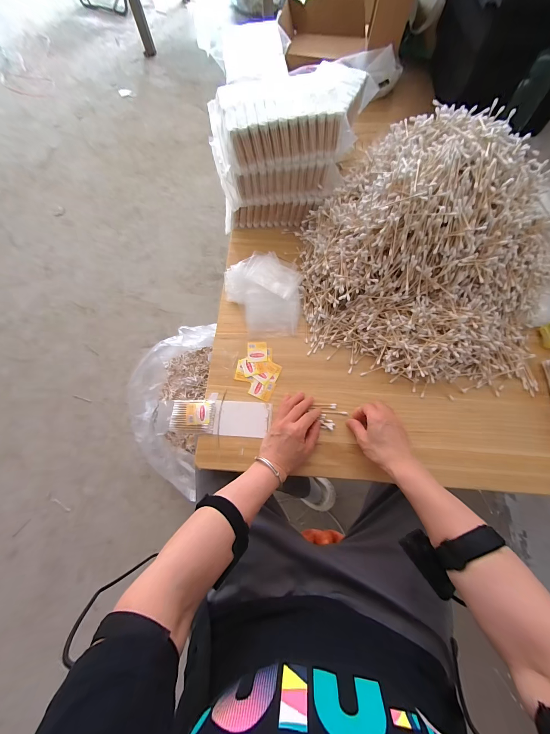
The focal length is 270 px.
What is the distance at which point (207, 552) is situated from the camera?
28.5 centimetres

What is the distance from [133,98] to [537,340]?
2484mm

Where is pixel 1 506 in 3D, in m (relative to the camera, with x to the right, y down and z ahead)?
(-0.985, 0.504, 0.963)

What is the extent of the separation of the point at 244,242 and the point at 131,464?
0.892 metres

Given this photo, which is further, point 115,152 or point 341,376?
point 115,152

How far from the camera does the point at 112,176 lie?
1.476 meters

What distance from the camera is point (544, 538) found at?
59.7 centimetres

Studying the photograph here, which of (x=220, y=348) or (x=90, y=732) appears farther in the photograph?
(x=220, y=348)

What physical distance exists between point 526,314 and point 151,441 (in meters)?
0.948

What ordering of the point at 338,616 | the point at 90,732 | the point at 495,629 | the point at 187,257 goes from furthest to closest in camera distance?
the point at 187,257 → the point at 338,616 → the point at 495,629 → the point at 90,732

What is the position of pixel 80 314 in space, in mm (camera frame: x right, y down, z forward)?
(-875, -237, 1202)

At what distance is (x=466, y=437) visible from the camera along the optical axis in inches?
17.62

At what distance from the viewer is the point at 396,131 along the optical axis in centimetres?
48.7

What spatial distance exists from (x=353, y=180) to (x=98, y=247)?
1.216 metres

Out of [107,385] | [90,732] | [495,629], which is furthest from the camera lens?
[107,385]

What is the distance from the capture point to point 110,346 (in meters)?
1.161

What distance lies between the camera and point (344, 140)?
46.7 centimetres

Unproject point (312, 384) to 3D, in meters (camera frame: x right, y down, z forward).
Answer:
(0.070, 0.032, 0.496)

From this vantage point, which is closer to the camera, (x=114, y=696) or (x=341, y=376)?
(x=114, y=696)

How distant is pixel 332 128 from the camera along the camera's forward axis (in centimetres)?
44.9

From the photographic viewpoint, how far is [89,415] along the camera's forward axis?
1.048m

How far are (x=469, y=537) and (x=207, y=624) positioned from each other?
348 mm

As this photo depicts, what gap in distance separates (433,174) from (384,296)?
7.30 inches
